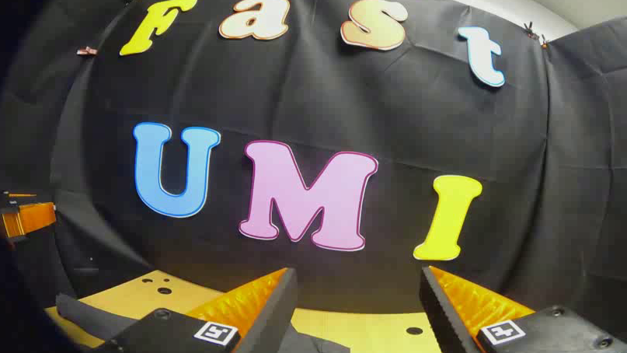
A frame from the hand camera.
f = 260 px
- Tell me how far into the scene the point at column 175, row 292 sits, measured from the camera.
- The point at column 175, row 292 sits about 0.700 m away.
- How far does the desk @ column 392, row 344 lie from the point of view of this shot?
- Roughly 0.534 m.
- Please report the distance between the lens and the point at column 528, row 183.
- Maybe 0.611 m.
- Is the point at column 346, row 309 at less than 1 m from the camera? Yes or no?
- yes
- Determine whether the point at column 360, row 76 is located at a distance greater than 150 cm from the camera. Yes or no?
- no
